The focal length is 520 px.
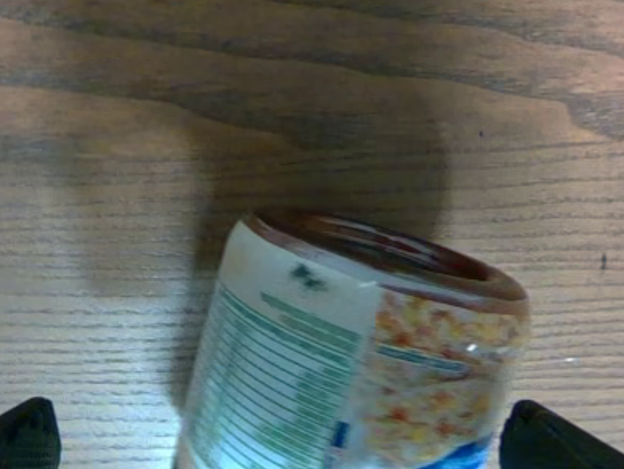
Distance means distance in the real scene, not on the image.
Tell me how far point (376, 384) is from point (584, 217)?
0.104 meters

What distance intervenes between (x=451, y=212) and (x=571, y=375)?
6.6 cm

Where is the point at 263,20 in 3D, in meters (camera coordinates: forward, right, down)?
(0.136, -0.013, -0.056)

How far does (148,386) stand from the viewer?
150 millimetres

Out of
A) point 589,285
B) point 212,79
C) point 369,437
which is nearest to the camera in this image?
point 369,437

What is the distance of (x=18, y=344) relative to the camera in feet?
0.467

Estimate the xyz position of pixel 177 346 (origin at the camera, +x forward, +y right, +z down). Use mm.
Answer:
(149, -39, 32)

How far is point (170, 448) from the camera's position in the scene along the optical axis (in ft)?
0.507

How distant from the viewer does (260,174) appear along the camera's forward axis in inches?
5.63

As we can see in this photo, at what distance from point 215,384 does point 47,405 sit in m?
0.030

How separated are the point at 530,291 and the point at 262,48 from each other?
4.11 inches

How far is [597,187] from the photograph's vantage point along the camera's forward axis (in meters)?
0.156

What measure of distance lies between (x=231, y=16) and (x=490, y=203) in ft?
0.288

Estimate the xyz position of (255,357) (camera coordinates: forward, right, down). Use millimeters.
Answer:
(91, -10, 22)

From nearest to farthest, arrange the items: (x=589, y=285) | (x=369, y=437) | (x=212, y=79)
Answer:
(x=369, y=437)
(x=212, y=79)
(x=589, y=285)

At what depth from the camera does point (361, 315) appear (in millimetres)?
84

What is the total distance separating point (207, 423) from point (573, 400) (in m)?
0.125

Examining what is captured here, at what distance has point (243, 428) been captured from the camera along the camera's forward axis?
0.306 feet

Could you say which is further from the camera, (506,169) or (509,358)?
(506,169)

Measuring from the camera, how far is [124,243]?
0.141m

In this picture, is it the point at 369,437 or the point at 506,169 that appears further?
the point at 506,169

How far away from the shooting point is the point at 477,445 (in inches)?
3.66

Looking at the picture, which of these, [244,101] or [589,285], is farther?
[589,285]
